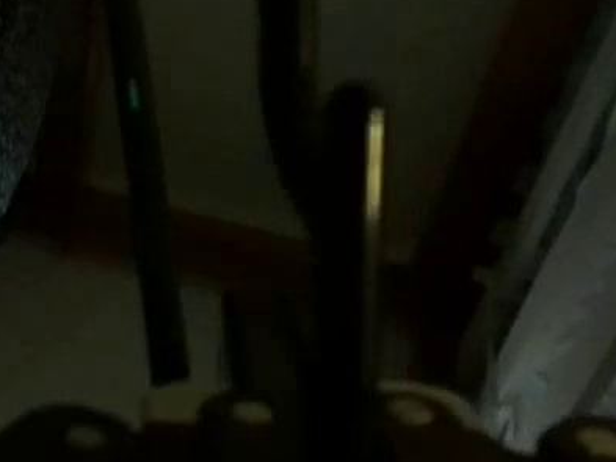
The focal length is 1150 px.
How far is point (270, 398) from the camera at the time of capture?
138mm

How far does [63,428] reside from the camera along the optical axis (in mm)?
119

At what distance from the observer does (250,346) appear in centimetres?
15.0

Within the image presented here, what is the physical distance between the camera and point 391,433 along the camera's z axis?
5.17 inches
